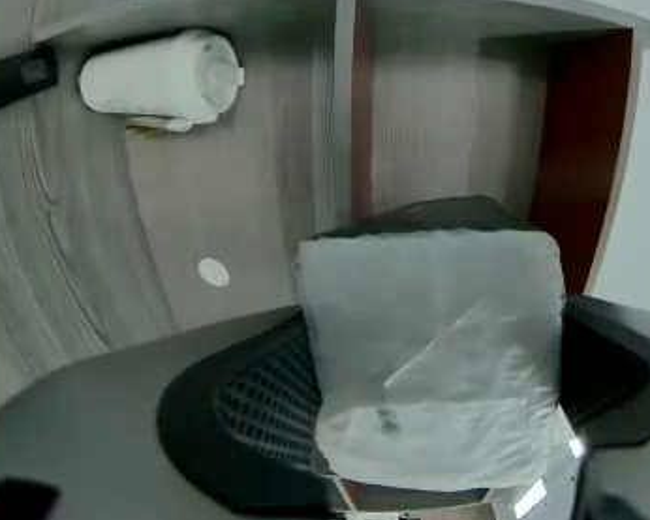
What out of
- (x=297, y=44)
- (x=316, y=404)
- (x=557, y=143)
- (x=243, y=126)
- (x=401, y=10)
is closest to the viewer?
(x=316, y=404)

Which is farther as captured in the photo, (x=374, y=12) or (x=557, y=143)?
(x=557, y=143)

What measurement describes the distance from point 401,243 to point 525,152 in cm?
30.3

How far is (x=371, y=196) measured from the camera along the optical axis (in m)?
0.320

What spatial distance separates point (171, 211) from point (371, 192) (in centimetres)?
28.6

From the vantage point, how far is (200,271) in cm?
45.8

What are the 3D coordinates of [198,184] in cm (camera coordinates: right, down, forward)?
(-17.0, -8.9, 37.7)

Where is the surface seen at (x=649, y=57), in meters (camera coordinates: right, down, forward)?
(0.382, -0.225, 0.130)

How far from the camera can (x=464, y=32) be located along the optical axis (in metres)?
0.196

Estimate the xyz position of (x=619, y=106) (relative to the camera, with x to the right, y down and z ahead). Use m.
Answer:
(0.212, -0.102, 0.111)

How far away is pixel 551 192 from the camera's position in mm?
236

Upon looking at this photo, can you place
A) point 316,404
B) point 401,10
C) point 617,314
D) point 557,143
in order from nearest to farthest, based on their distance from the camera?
point 617,314, point 316,404, point 401,10, point 557,143

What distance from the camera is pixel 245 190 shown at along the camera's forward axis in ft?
1.189

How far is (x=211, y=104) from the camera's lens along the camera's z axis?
25.5 centimetres

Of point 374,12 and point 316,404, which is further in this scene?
point 374,12

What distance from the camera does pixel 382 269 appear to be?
0.069 meters

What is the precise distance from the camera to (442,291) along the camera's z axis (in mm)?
64

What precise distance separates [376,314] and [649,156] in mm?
441

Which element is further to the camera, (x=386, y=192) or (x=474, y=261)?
(x=386, y=192)

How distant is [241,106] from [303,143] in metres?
0.087

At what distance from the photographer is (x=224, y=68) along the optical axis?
0.250 m

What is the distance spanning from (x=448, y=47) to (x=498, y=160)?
5.70 inches
